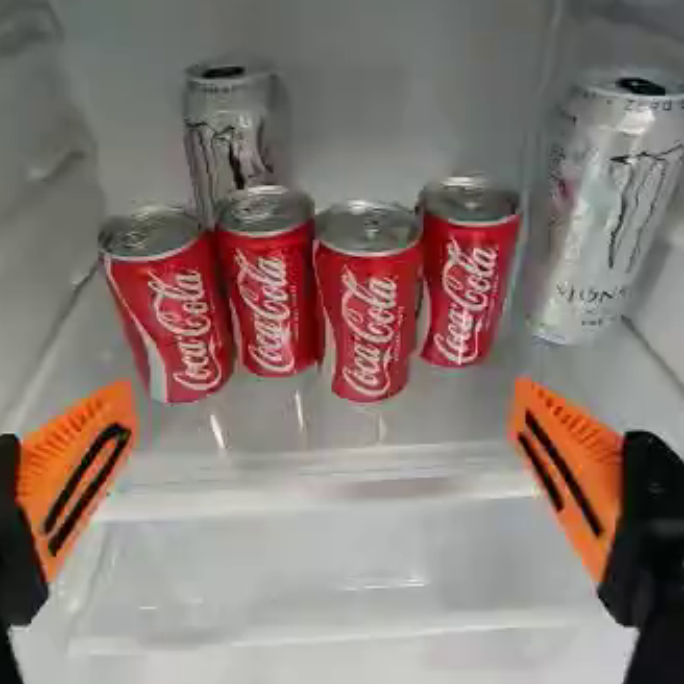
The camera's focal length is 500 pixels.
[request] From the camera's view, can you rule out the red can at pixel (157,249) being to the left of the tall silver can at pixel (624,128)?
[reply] no
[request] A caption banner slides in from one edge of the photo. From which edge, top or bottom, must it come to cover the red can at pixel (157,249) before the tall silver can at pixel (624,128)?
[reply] bottom
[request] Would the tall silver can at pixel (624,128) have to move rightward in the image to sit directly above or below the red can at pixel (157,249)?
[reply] no
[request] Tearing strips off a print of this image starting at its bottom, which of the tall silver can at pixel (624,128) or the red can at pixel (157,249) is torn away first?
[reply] the red can
